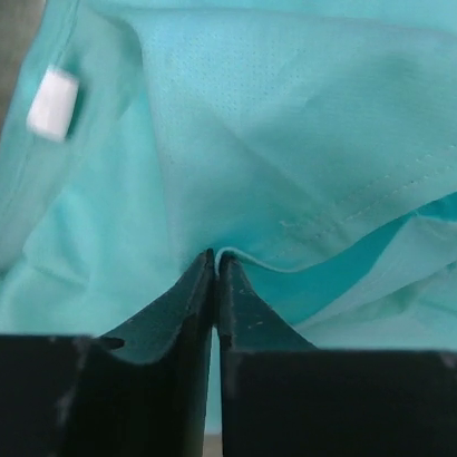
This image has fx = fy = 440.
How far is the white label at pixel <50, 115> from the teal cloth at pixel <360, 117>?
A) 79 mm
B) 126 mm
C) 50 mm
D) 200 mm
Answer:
B
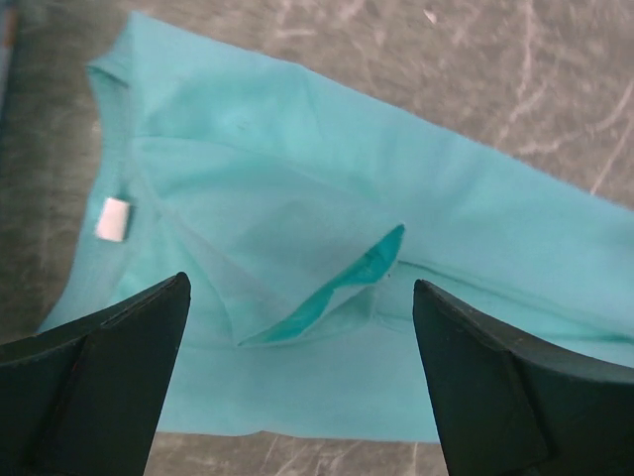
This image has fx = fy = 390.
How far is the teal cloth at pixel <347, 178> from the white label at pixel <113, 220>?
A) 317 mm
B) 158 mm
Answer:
B
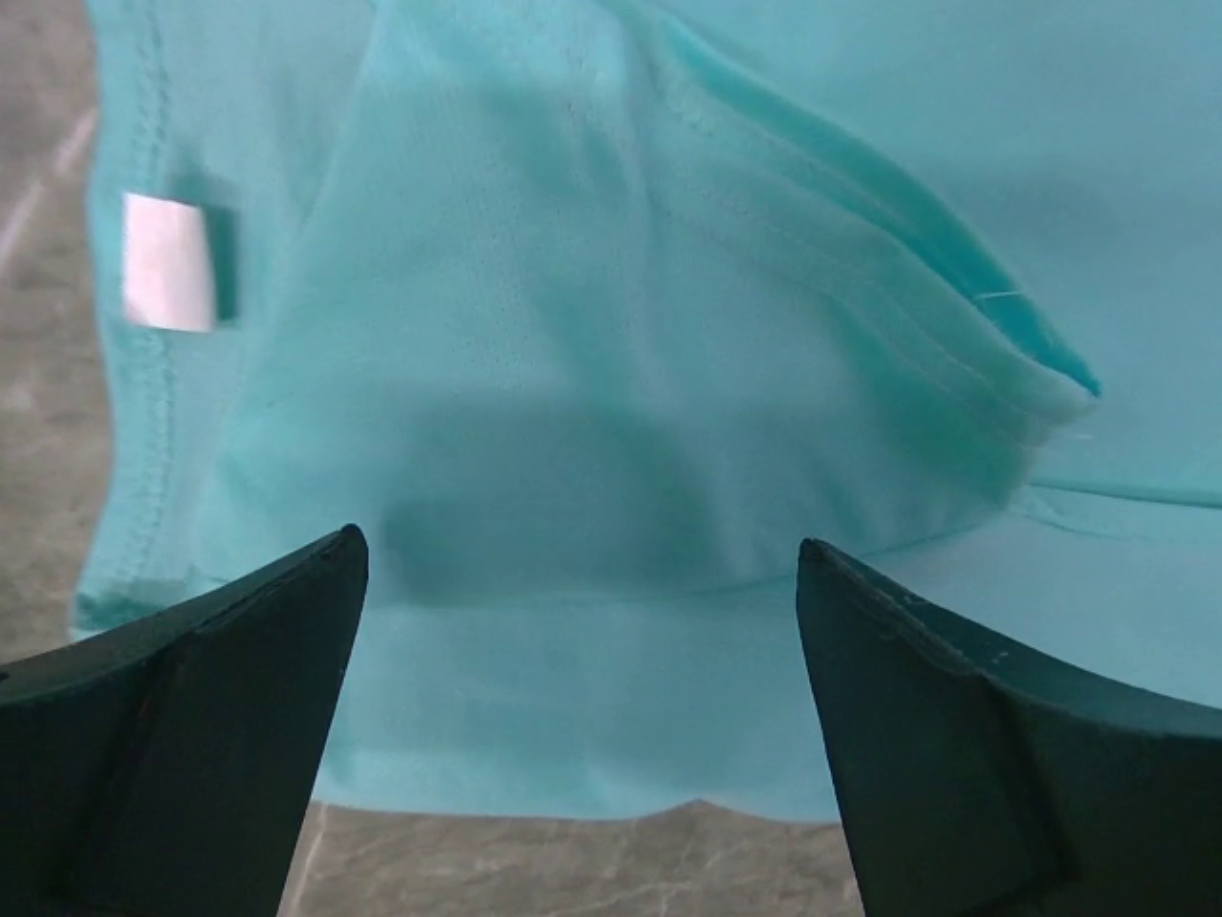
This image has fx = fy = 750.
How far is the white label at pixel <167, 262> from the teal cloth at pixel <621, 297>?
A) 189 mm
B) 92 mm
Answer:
B
